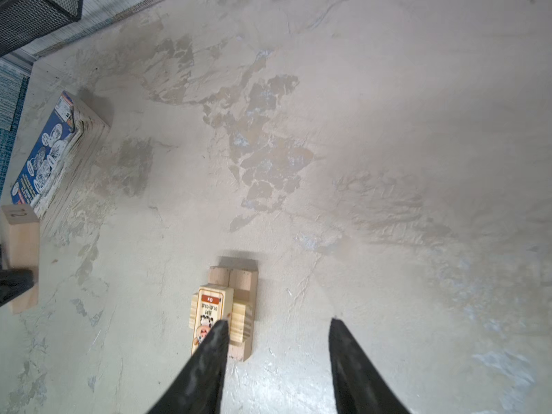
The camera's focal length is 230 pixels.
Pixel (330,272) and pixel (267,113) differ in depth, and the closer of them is pixel (330,272).
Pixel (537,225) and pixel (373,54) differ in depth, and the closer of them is pixel (537,225).
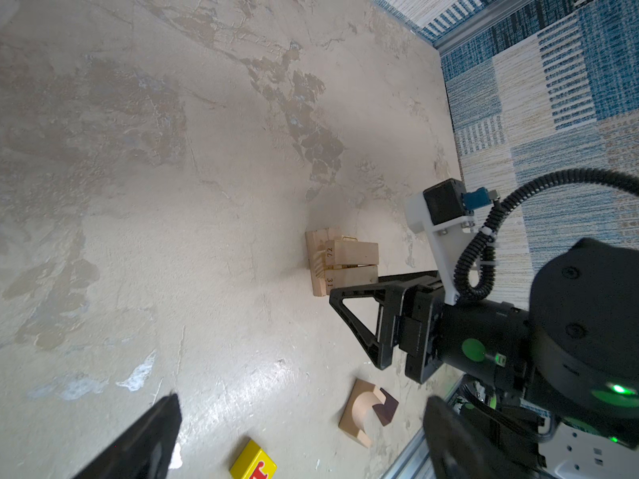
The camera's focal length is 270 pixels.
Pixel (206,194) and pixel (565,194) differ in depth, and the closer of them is pixel (206,194).
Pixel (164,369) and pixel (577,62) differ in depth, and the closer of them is pixel (164,369).
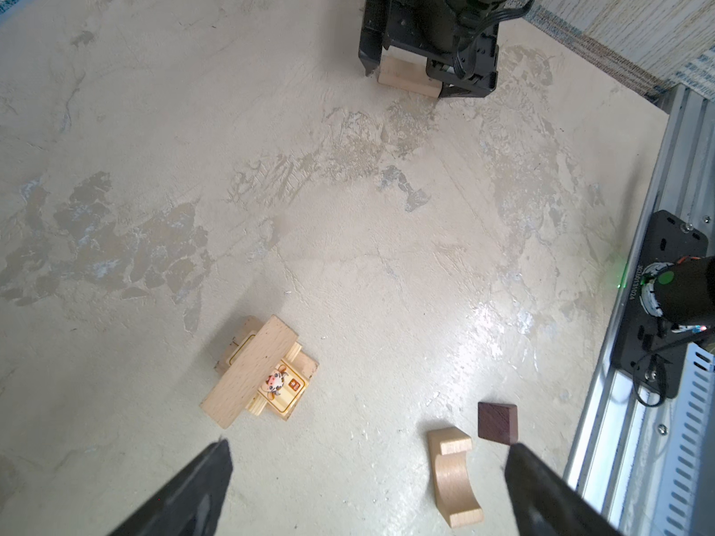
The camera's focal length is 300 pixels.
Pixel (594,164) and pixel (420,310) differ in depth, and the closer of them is pixel (420,310).
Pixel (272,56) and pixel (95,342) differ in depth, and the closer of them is pixel (95,342).
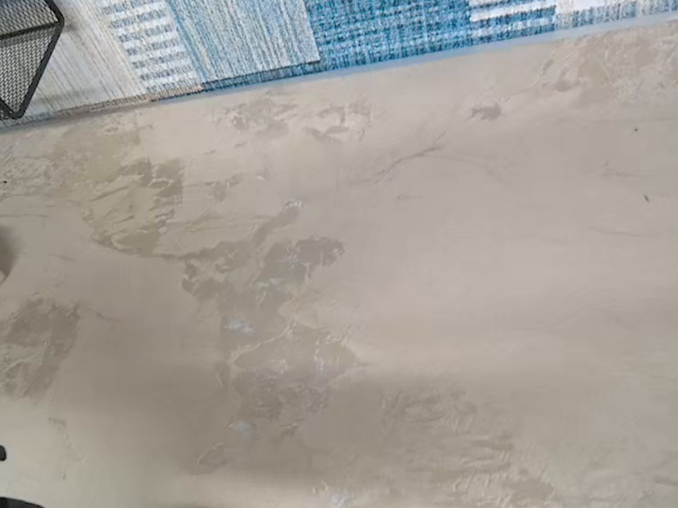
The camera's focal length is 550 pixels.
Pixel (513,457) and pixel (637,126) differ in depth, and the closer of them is pixel (513,457).
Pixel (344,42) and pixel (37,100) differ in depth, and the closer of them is pixel (344,42).
